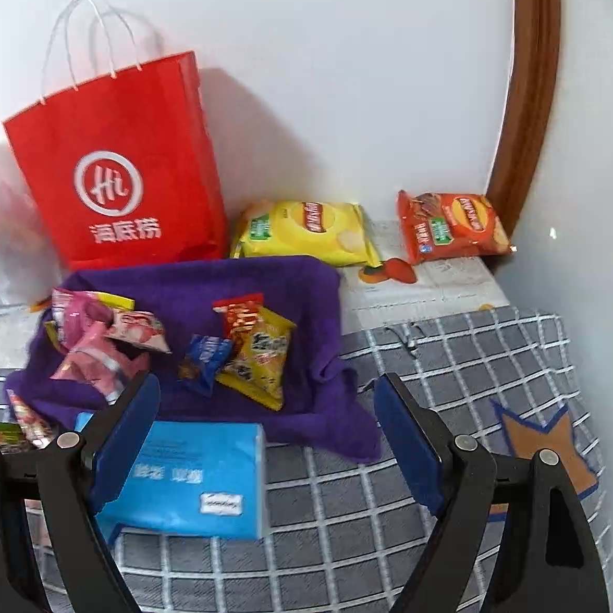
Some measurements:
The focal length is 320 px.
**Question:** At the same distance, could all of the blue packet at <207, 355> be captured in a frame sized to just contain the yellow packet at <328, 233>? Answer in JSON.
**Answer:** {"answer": "yes"}

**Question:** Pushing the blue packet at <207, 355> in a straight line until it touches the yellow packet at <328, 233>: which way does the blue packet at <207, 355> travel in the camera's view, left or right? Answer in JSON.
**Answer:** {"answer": "right"}

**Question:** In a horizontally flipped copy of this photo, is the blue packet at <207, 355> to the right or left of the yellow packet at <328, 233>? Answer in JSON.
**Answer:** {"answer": "right"}

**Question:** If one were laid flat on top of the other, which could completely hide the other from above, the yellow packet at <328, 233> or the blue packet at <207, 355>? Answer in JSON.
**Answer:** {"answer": "the yellow packet"}

